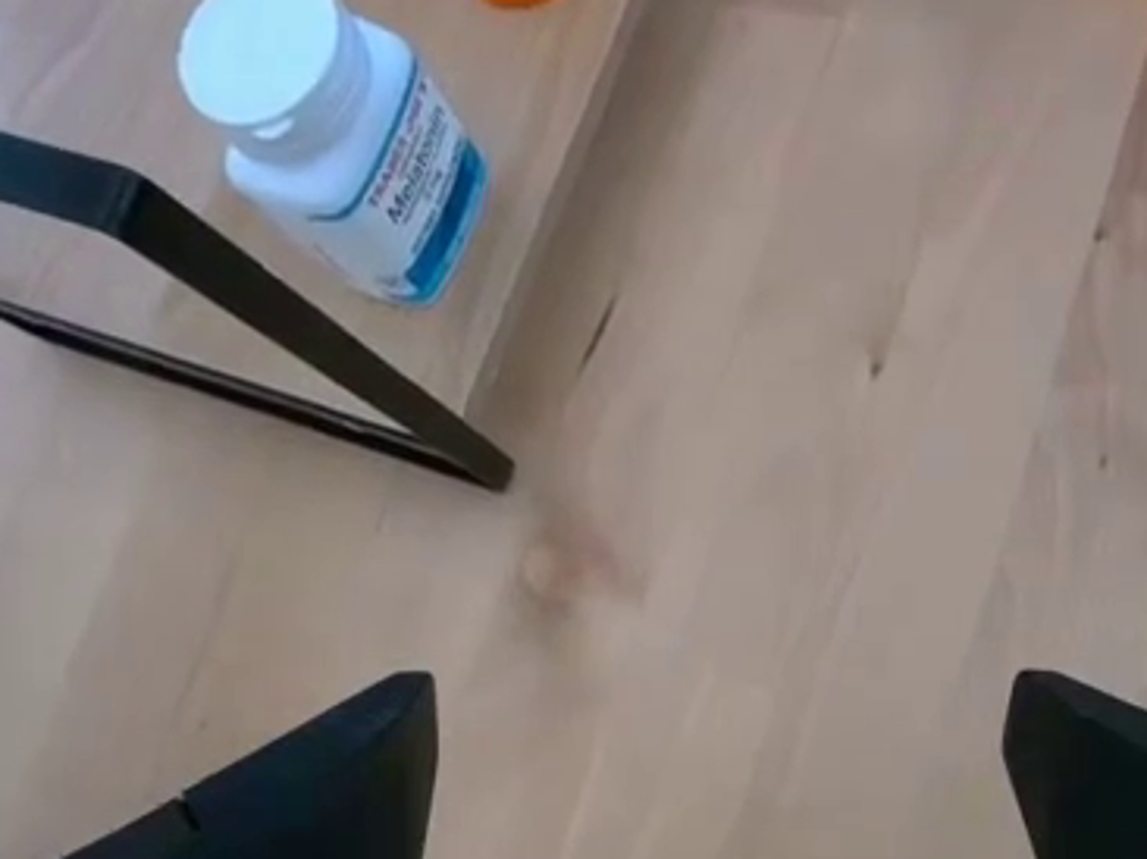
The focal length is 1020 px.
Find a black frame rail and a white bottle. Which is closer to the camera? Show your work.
Black frame rail: pixel (32, 177), depth ≈ 15.8 cm
White bottle: pixel (352, 155), depth ≈ 23.7 cm
Compare the depths: 15.8 < 23.7
Closer to the camera: black frame rail
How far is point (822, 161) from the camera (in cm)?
32.4
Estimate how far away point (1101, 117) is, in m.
0.307
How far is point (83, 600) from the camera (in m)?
0.356
